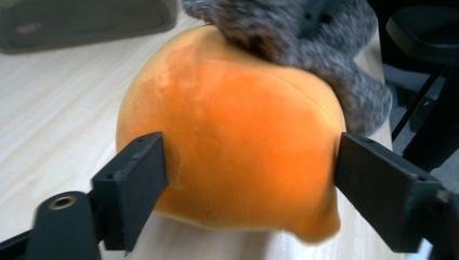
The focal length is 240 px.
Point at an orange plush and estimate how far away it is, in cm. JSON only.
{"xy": [244, 113], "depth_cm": 8.0}
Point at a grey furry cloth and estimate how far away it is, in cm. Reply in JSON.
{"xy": [259, 24], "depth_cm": 9.6}
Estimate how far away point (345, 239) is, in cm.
16.1
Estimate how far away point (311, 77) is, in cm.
11.3
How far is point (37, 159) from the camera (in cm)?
17.5
